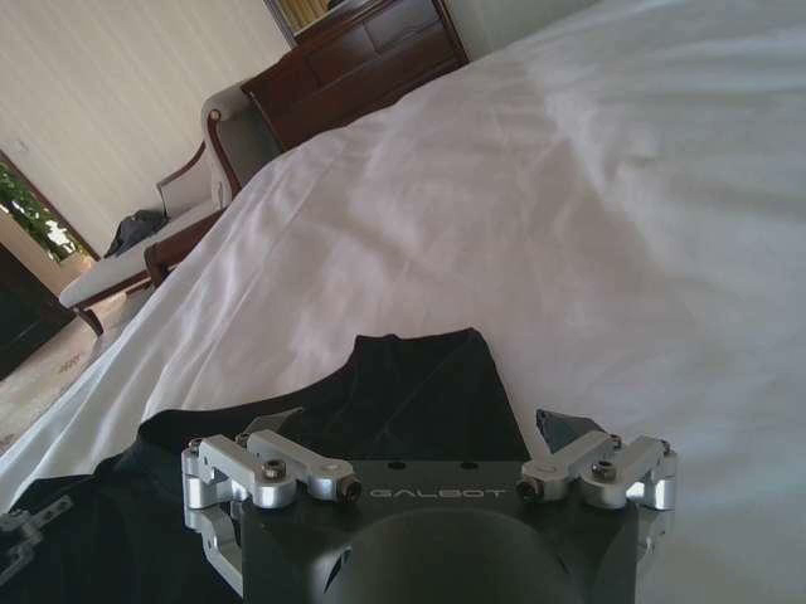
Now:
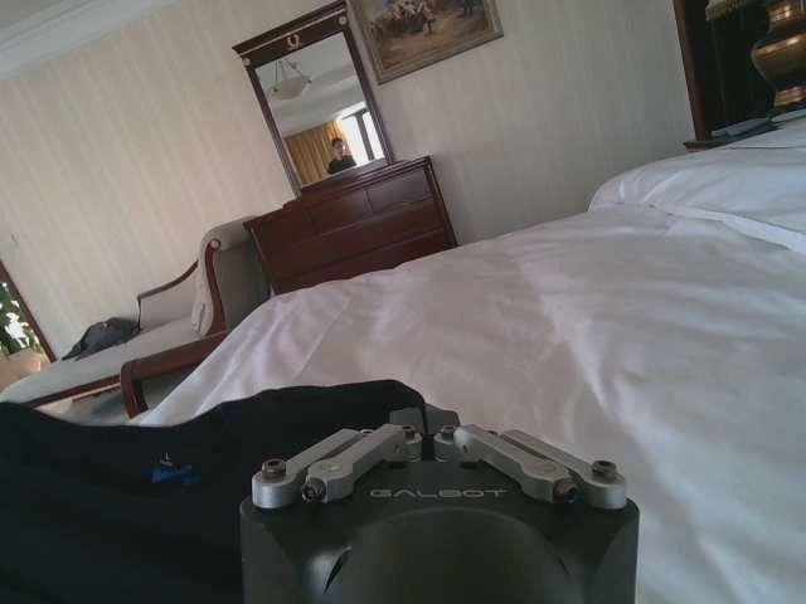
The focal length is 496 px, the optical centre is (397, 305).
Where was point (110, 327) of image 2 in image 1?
[138, 220]
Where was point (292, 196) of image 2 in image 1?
[287, 47]
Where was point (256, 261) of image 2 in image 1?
[263, 128]
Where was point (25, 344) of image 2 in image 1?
[72, 248]
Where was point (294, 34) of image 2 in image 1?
out of view
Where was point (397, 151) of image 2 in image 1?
out of view
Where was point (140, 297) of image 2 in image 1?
[160, 185]
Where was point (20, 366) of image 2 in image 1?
[72, 269]
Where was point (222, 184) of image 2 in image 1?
[210, 46]
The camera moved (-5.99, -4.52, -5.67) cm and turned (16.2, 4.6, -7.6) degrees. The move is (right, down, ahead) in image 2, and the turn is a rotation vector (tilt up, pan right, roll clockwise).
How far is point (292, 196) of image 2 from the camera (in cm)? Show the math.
Match in image 1: (287, 47)
Lens distortion: small
With the camera's turn undone = (287, 47) rotated by (-16.2, -4.6, 7.6) degrees = (281, 190)
Parallax in x = 281 − 292 = -11 px
Pixels from centre = 281 − 397 = -116 px
Depth = (focal length × move right − pixels from centre × move ahead) / parallax = (496 × (-5.99) − (-116) × (-5.67)) / (-11) = (-2971.04 − 657.72) / (-11) = -3628.76 / (-11) = 329.9 cm
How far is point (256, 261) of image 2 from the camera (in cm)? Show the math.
Match in image 1: (263, 128)
Lens distortion: small
With the camera's turn undone = (263, 128) rotated by (-16.2, -4.6, 7.6) degrees = (244, 255)
Parallax in x = 244 − 256 = -12 px
Pixels from centre = 244 − 397 = -153 px
Depth = (focal length × move right − pixels from centre × move ahead) / parallax = (496 × (-5.99) − (-153) × (-5.67)) / (-12) = (-2971.04 − 867.51) / (-12) = -3838.55 / (-12) = 319.9 cm
